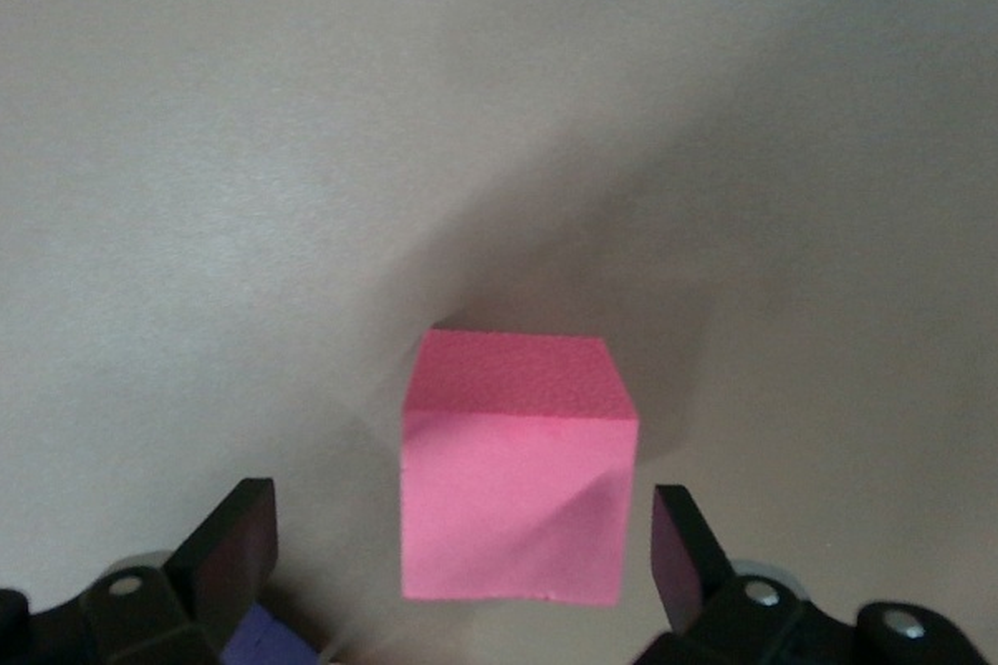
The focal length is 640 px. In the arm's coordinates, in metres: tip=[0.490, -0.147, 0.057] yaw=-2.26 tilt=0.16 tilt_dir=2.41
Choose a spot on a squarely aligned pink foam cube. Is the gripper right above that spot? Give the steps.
Squarely aligned pink foam cube: at (520, 421)
Spot straight below the gripper: (466, 505)
Offset right in the picture ≈ 0.014 m
Offset up in the picture ≈ 0.025 m
Picture right, in the arm's axes = (cos(yaw), sin(yaw)) = (cos(-2.26), sin(-2.26)) = (-0.636, -0.772)
Picture up, in the arm's axes = (-sin(yaw), cos(yaw)) = (0.772, -0.636)
Move = offset right × picture right + offset up × picture up = 0.014 × (-0.636, -0.772) + 0.025 × (0.772, -0.636) = (0.010, -0.027) m
New position = tip + move = (0.490, -0.147) + (0.010, -0.027) = (0.500, -0.174) m
Distance to move = √(0.010² + (-0.027)²) = 0.029 m
Lined up (within 0.02 m)? 0.029 ≥ 0.02, so no
